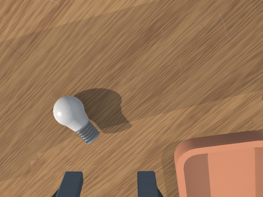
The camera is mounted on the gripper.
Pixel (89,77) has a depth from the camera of 188 mm.
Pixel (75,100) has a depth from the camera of 180 mm.
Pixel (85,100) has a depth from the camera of 195 mm.
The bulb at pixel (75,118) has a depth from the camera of 178 mm.
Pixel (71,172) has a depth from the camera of 123 mm.
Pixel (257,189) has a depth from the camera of 211 mm.
